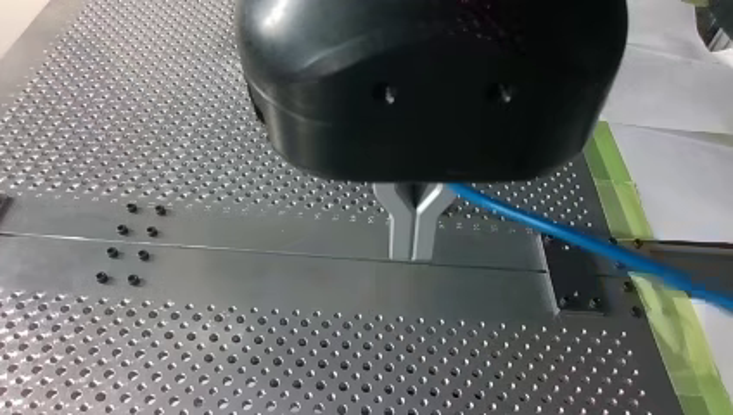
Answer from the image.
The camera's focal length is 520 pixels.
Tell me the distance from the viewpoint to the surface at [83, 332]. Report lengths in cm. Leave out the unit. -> 47.2
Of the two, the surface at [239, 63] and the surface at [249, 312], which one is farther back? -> surface at [239, 63]
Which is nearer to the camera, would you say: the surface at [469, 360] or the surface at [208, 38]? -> surface at [469, 360]
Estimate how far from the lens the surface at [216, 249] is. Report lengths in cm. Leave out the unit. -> 54.2
